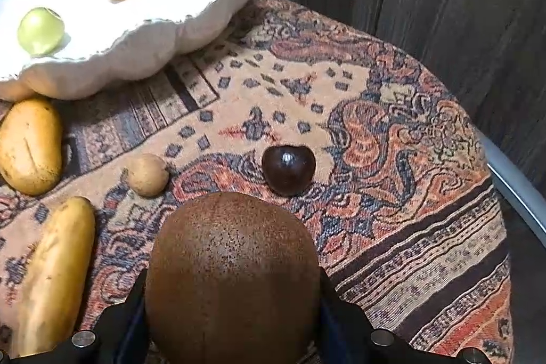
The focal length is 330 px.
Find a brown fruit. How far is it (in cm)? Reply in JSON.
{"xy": [231, 293], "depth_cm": 8.1}
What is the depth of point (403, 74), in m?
0.22
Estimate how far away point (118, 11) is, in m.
0.30
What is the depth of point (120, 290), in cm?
15.1
